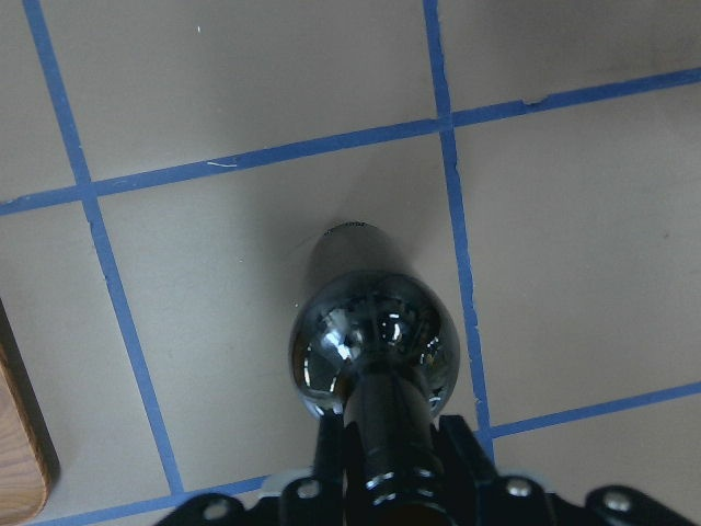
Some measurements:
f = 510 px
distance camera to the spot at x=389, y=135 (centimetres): 33.5
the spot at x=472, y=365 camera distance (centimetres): 38.0
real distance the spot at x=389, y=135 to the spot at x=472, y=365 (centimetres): 17.9
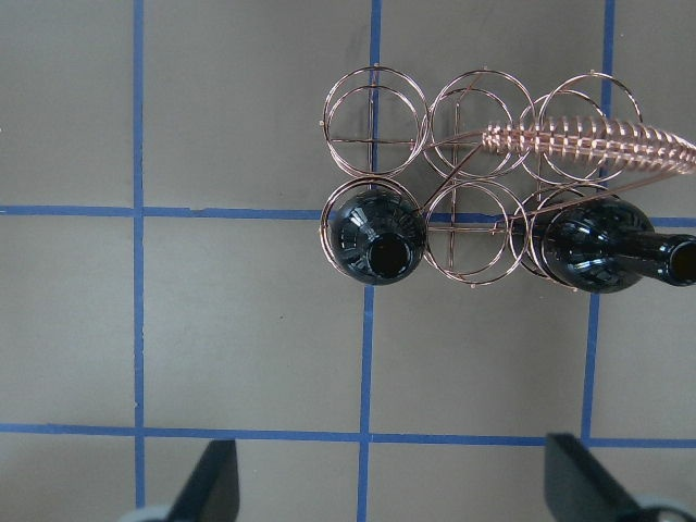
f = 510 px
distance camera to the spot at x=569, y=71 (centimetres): 51.7
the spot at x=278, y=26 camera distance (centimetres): 51.5
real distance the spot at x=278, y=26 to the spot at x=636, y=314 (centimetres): 47.9
